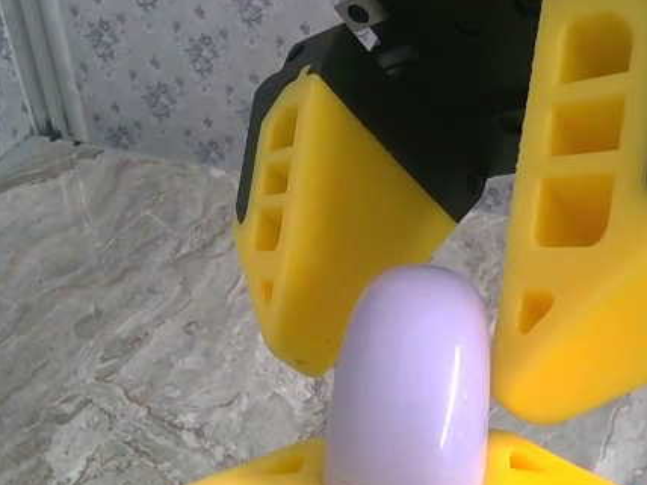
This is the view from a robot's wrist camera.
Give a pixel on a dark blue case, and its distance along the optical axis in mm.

I can't find the dark blue case in this picture.

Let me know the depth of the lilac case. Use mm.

Approximately 67 mm.

